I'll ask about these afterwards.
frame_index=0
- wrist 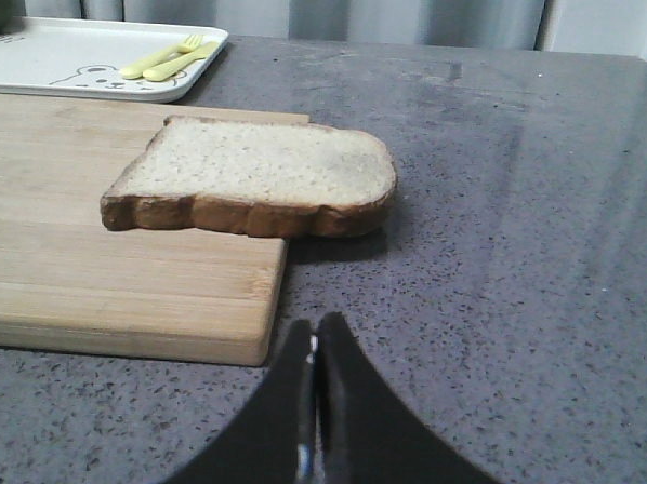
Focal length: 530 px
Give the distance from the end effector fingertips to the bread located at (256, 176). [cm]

16.2 centimetres.

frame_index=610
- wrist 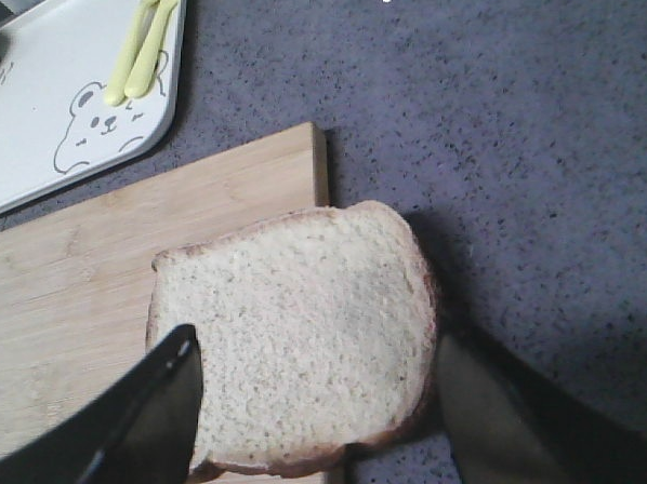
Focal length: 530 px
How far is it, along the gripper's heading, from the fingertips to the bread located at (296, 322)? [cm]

9.0 centimetres.

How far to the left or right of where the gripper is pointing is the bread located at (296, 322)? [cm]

Left: 1.0 centimetres.

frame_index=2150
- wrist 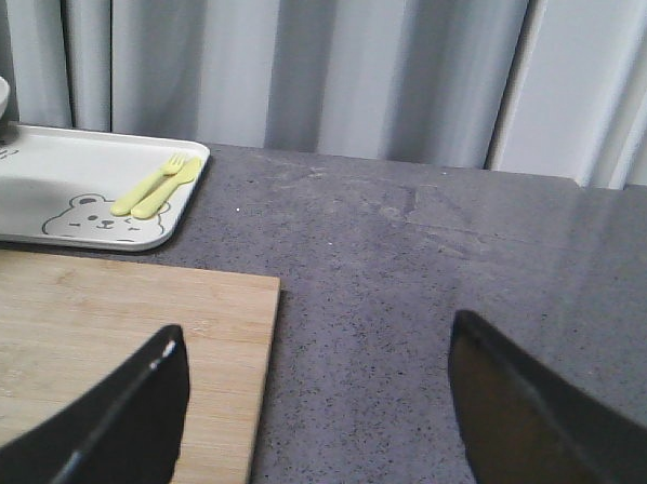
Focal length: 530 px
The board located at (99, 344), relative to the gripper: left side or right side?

Left.

